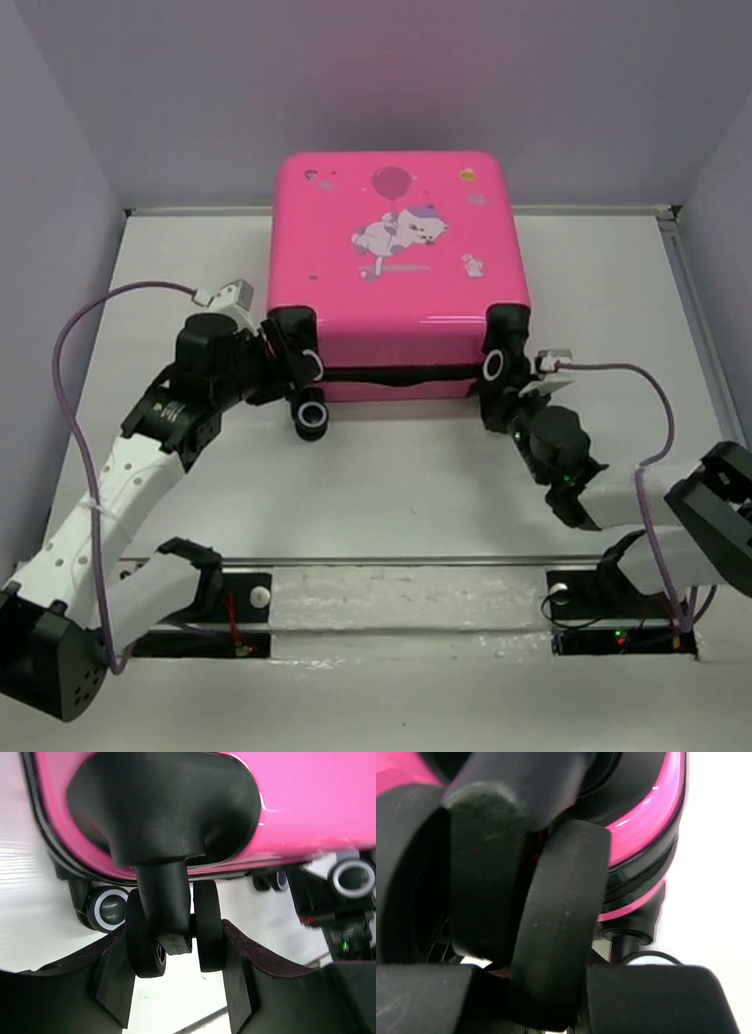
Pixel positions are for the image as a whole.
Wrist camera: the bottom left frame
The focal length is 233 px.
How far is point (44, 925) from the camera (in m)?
0.259
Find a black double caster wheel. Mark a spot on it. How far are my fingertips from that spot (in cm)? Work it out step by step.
Where the fingertips would meet: at (177, 924), depth ≈ 14.9 cm
Black double caster wheel: at (207, 928), depth ≈ 11.9 cm
Forward = object depth − fingertip depth = 11.9 − 14.9 = -3.0 cm
Right of the fingertips ≈ 1.6 cm
Down from the fingertips ≈ -0.1 cm
Distance = √(forward² + right² + down²) = √((-3.0)² + 1.6² + (-0.1)²) = 3.4 cm
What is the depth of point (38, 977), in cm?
5.0
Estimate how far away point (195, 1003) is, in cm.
38.4
